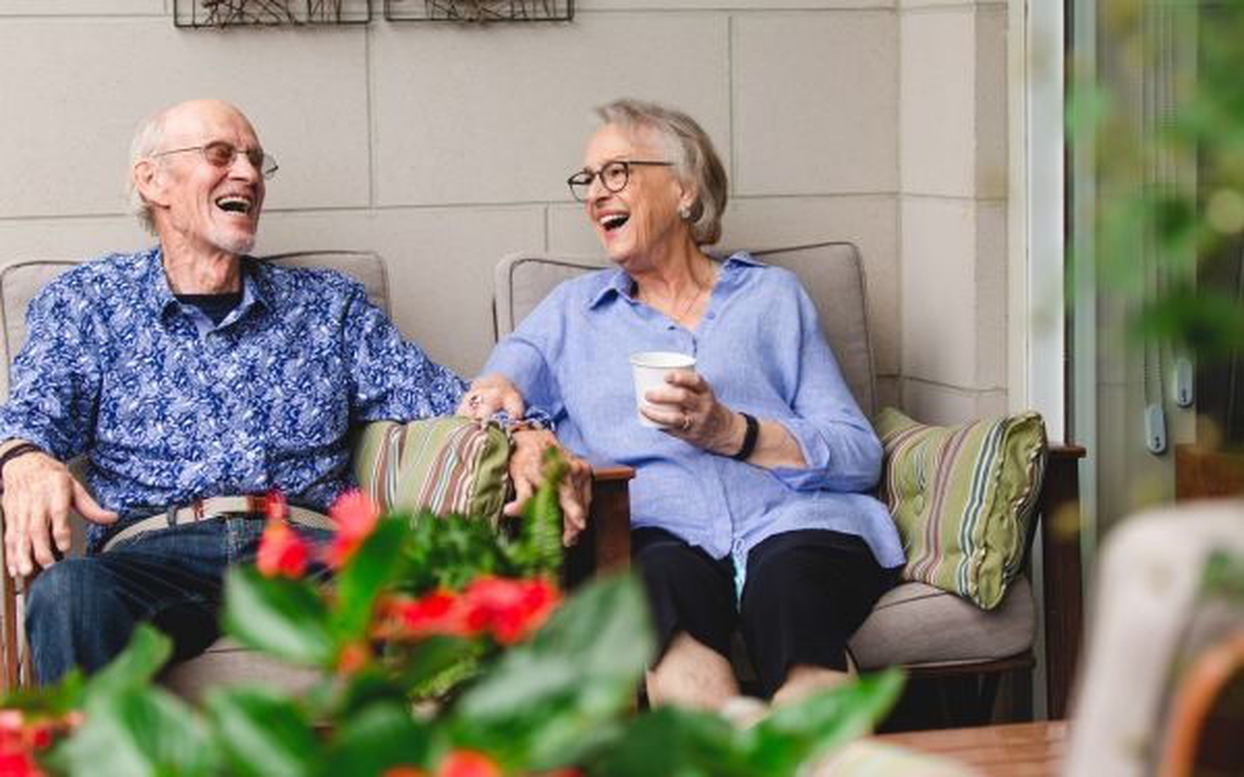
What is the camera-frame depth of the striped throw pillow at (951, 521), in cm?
388.1
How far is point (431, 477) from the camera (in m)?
3.844
